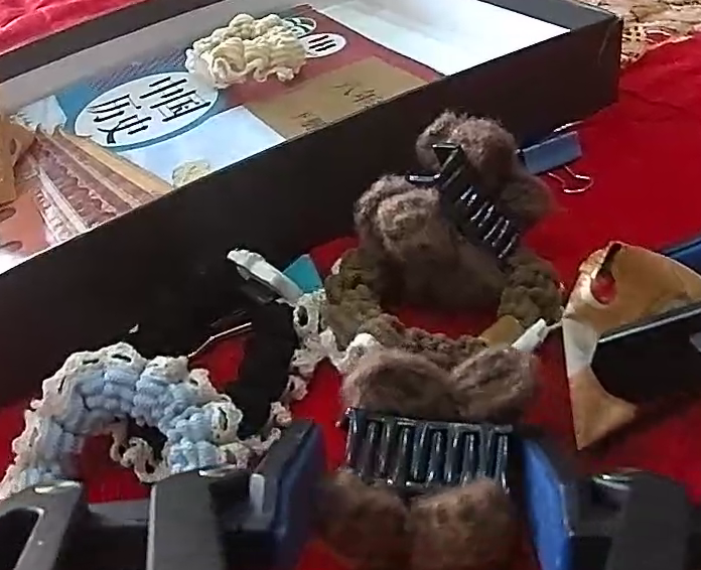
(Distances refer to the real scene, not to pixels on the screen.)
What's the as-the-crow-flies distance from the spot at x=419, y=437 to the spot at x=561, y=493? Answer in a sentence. The segment joining the spot at x=419, y=437 and the spot at x=561, y=493 has a length of 4.3 cm.
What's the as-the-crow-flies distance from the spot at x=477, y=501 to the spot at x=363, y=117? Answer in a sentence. The segment joining the spot at x=477, y=501 and the spot at x=363, y=117 has a length of 14.1 cm.
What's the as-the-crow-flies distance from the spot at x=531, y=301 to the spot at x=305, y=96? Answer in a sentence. The segment joining the spot at x=531, y=301 and the spot at x=305, y=96 has a length of 17.5 cm.
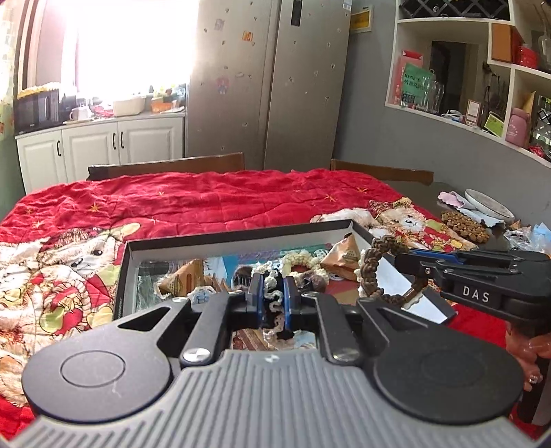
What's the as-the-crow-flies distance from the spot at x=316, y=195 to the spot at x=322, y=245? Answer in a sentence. The segment joining the spot at x=316, y=195 and the spot at x=322, y=245 has a length of 19.1 cm.
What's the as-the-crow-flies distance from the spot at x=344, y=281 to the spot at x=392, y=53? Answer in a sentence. The segment joining the spot at x=344, y=281 and the spot at x=392, y=53 has a length of 136.9 cm.
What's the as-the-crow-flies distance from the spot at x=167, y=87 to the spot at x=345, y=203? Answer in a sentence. The segment joining the spot at x=167, y=87 and the spot at x=345, y=203 has a length of 165.5 cm.
